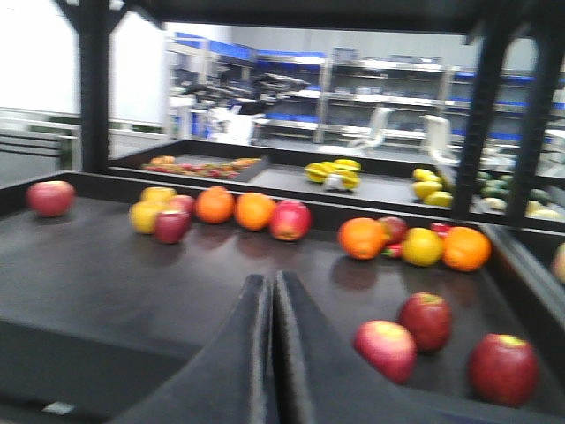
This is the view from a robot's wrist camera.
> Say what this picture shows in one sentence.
Red, orange and yellow fruits are scattered across a dark display surface, with more shelves of produce blurred in the background.
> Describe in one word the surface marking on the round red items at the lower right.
Mottled
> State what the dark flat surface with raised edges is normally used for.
Displaying goods
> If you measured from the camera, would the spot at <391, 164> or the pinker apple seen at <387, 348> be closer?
Pretty sure it's the pinker apple seen at <387, 348>.
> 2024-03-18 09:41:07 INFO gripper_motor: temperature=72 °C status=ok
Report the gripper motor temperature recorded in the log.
72 °C
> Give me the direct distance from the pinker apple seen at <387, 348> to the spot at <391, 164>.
Best guess: 1390 mm.
